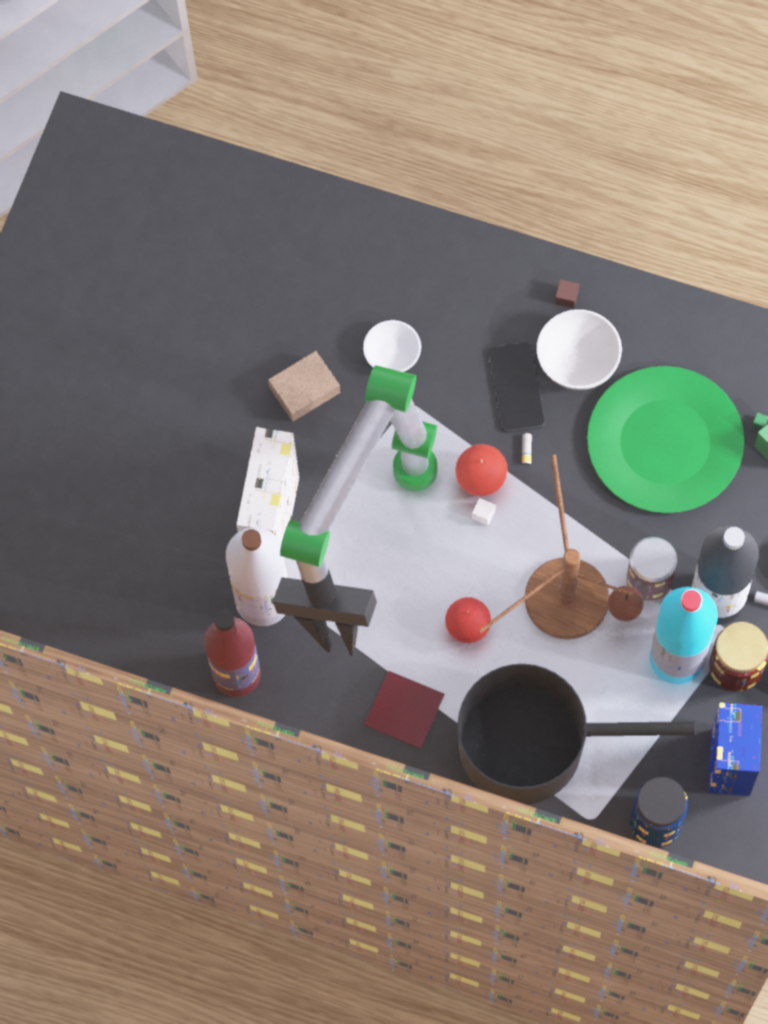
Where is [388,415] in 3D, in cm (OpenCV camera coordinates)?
(0.6, -13.7, 440.3)

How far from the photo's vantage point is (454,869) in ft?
15.39

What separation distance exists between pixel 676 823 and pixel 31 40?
2081mm

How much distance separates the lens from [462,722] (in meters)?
4.85

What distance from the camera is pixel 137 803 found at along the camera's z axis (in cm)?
504.3

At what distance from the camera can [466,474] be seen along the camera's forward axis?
4959 millimetres

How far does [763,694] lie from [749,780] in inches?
7.66

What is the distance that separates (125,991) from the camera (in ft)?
18.60

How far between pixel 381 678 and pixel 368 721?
74 millimetres

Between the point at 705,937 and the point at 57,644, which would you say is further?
the point at 57,644

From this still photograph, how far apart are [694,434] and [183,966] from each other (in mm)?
1448

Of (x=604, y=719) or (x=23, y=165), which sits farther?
(x=23, y=165)

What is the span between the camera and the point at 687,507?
16.358ft

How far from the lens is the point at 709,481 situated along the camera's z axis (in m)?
5.01

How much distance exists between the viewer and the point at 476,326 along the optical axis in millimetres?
5115

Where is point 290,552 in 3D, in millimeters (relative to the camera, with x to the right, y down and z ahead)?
(-134, 58, 4441)

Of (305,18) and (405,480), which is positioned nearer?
(405,480)
